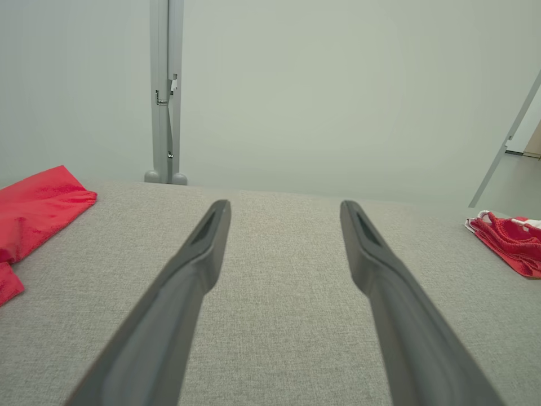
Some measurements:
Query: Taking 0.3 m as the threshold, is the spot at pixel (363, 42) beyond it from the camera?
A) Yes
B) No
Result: A) Yes
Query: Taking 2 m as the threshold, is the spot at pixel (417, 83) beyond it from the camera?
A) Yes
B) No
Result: B) No
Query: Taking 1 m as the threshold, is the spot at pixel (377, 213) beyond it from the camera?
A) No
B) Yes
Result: A) No
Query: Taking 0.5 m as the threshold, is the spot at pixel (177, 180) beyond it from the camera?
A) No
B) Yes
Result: B) Yes
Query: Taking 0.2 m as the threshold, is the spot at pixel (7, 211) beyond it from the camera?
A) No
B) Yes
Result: B) Yes
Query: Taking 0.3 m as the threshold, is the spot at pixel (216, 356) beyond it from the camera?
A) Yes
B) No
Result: B) No
